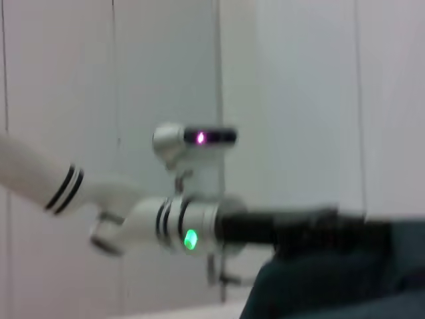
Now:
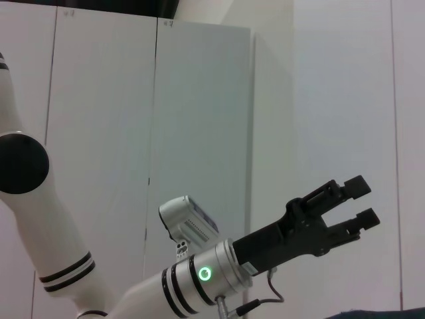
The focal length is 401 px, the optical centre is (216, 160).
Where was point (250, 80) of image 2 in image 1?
[213, 17]
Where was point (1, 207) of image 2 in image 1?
out of view
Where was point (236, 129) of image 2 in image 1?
[204, 70]
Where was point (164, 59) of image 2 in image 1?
out of view
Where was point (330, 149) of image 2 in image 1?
[296, 80]
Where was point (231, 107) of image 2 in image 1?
[196, 47]
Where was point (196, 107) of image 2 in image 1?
[160, 50]
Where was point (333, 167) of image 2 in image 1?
[300, 98]
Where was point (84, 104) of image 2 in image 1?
[39, 55]
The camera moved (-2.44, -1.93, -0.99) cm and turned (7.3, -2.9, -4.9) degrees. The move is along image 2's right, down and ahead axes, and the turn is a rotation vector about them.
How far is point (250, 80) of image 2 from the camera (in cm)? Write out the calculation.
Match in image 1: (213, 17)
Lens distortion: small
Corrected for the turn = (213, 17) rotated by (-7.3, 2.9, 4.9) degrees = (243, 73)
Parallax in x = 243 − 250 = -7 px, too small to triangulate
Depth by eye ≈ 143.3 cm
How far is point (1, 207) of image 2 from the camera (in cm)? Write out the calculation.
Match in image 1: out of view, so can't triangulate
Depth by eye ≈ 135.3 cm
